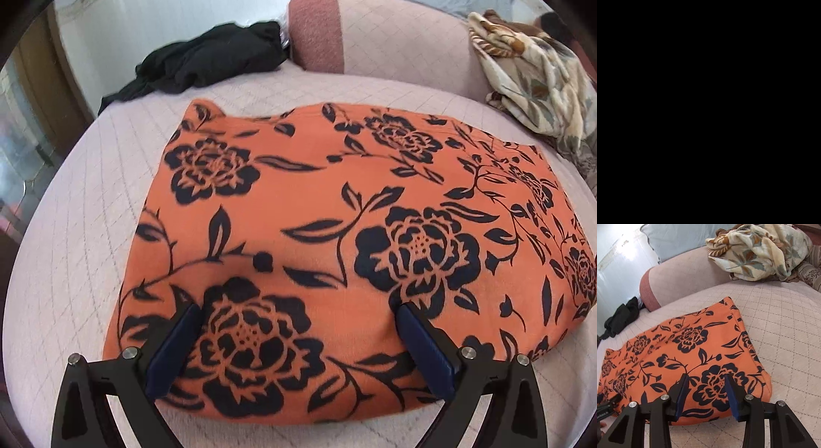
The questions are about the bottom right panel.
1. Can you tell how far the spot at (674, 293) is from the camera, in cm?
49.0cm
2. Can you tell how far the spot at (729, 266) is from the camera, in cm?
37.2cm
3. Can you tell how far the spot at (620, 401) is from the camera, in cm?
14.6cm
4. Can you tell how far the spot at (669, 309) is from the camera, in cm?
42.4cm
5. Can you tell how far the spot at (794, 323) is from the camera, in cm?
19.6cm
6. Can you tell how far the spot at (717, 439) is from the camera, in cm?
10.2cm
